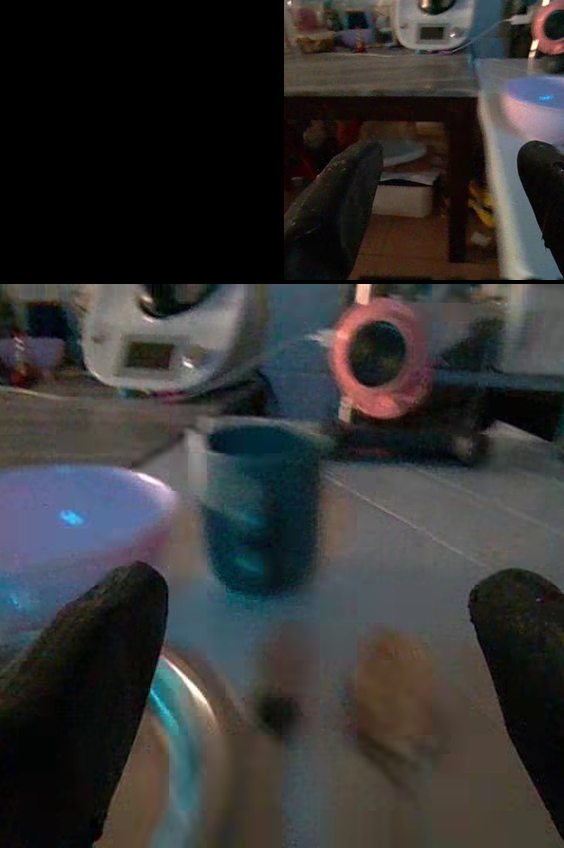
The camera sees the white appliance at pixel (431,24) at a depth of 31in.
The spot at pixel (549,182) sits 3in from the camera.
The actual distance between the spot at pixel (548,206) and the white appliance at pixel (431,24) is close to 33in.
